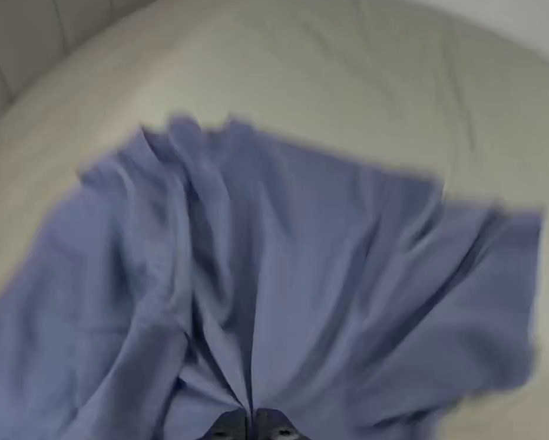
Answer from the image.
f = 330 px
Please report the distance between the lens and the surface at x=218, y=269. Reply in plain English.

That's 19.8 centimetres.

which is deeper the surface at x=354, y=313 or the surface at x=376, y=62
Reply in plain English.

The surface at x=376, y=62, I'd say.

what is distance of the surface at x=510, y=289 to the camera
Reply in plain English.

Close to 20.3 centimetres.

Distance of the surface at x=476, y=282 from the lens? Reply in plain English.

Around 20.2 centimetres.

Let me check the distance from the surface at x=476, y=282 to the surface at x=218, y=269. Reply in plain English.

My estimate is 17.3 centimetres.

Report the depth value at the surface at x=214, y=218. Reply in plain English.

The depth is 21.7 centimetres.

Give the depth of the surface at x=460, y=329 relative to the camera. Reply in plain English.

17.9 centimetres from the camera.

